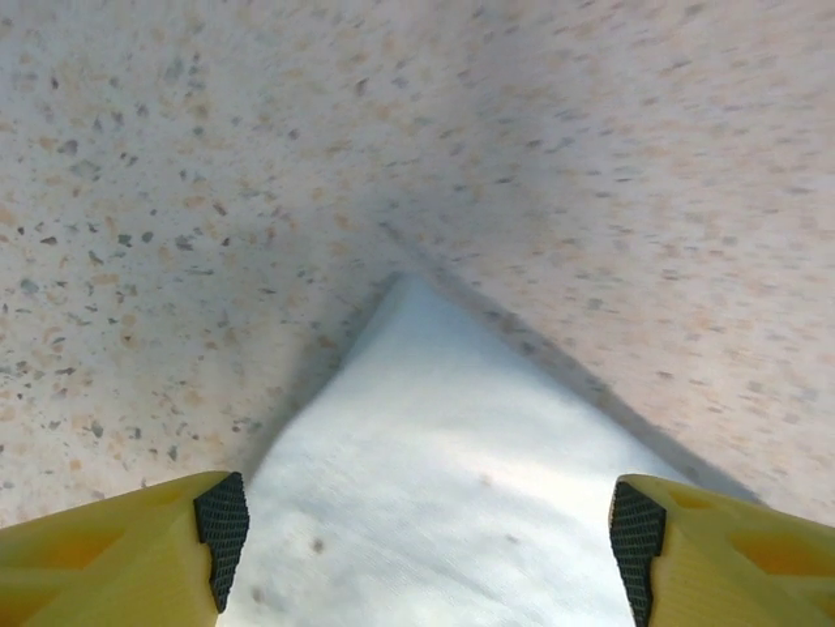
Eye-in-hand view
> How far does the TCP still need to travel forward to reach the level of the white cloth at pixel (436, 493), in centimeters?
That'd be 3.6 centimeters.
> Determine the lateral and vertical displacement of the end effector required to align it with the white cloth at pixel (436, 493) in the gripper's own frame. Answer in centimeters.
Move the gripper 0.3 centimeters right and 3.6 centimeters down.
